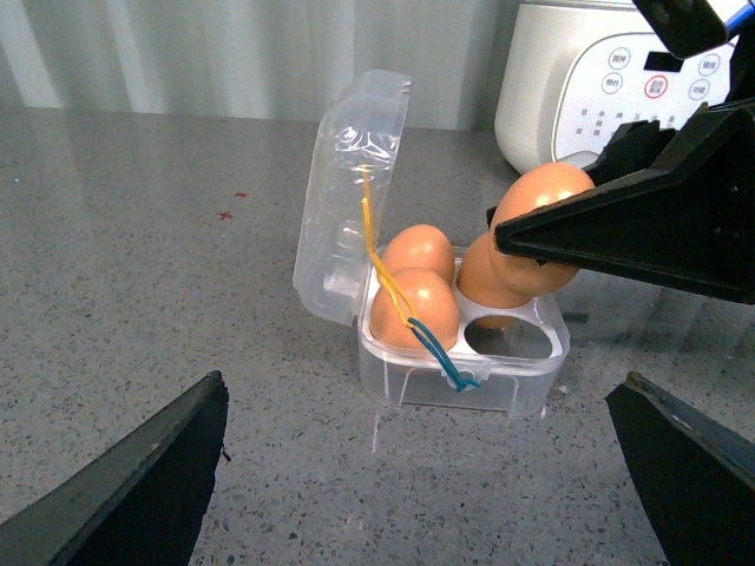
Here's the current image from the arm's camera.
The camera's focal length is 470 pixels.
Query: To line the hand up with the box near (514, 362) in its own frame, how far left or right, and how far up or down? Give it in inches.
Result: It's 2.0 in to the right and 2.4 in down in the gripper's frame.
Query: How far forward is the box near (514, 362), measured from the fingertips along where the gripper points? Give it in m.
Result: About 0.084 m.
